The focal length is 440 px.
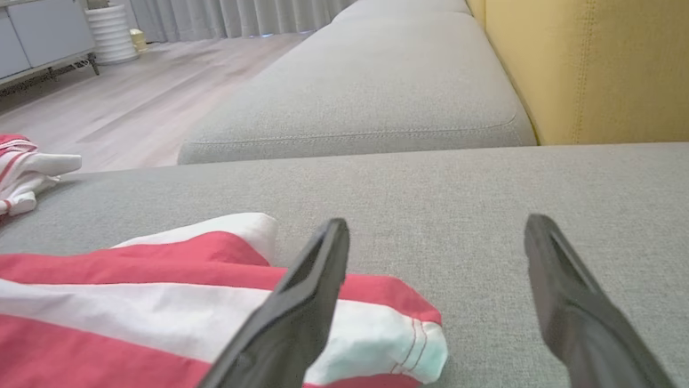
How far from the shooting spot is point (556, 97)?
22.42 inches

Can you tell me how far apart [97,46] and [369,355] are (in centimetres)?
371.8

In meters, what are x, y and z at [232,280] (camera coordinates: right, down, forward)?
(-0.051, 0.041, 0.218)

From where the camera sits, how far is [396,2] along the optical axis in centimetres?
188.3

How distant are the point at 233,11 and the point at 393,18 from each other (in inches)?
115.15

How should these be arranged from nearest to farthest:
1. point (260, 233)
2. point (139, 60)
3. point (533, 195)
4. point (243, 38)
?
point (260, 233) < point (533, 195) < point (139, 60) < point (243, 38)

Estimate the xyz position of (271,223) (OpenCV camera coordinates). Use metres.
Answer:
(-0.043, 0.018, 0.281)

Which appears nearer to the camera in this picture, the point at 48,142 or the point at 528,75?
the point at 528,75

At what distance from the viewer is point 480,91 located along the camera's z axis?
70.2 cm

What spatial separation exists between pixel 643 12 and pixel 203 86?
2343mm

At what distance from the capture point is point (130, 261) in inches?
9.43

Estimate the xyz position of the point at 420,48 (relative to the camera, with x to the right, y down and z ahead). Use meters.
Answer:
(0.168, -0.322, 0.954)

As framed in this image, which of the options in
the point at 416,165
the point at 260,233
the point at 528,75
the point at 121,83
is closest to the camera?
the point at 260,233

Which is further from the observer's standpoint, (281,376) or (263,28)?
(263,28)

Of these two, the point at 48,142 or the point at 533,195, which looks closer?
the point at 533,195

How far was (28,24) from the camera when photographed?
2.686 m

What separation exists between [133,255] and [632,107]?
544 millimetres

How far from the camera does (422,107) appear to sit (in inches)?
25.95

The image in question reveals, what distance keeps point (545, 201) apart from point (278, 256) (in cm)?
20.2

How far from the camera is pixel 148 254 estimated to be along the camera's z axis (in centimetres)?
25.7

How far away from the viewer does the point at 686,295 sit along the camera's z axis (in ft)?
0.706

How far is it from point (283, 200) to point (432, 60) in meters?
0.583

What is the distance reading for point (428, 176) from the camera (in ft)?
1.285
